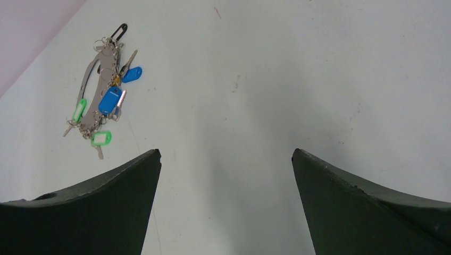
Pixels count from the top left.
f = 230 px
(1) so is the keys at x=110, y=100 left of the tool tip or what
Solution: Yes.
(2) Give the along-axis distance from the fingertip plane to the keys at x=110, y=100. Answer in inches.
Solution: Approximately 7 inches.
